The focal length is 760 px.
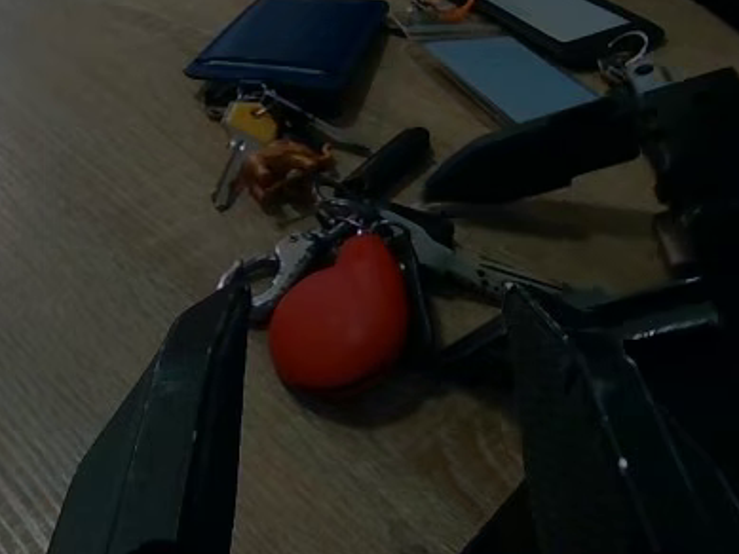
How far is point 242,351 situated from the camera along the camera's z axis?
0.320 feet

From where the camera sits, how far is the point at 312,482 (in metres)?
0.200

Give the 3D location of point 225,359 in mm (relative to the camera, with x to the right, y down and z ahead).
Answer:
(-17, 10, 89)

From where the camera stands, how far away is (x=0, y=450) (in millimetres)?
199

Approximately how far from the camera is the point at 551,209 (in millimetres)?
288

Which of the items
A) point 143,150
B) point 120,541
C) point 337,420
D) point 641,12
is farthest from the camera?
point 641,12

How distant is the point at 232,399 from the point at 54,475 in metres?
0.131

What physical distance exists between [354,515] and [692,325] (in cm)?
9.7

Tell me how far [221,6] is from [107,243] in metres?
0.203

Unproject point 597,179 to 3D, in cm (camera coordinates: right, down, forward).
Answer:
(9.1, -3.9, 30.3)

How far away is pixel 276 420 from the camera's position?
213 millimetres

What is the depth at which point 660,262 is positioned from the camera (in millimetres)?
267

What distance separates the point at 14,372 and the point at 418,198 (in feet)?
0.507

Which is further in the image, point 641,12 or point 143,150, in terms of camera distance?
point 641,12

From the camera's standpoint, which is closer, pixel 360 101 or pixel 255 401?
pixel 255 401

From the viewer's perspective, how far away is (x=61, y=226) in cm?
26.4

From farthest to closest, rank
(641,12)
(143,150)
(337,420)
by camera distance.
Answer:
1. (641,12)
2. (143,150)
3. (337,420)

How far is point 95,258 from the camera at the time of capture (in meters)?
0.253

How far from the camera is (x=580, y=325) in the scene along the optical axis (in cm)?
9.8

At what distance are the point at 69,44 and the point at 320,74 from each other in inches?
5.41

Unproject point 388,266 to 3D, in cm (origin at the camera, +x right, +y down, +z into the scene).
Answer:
(0.6, -0.3, 23.6)

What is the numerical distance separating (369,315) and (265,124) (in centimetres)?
11.7

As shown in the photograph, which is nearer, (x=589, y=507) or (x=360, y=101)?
(x=589, y=507)
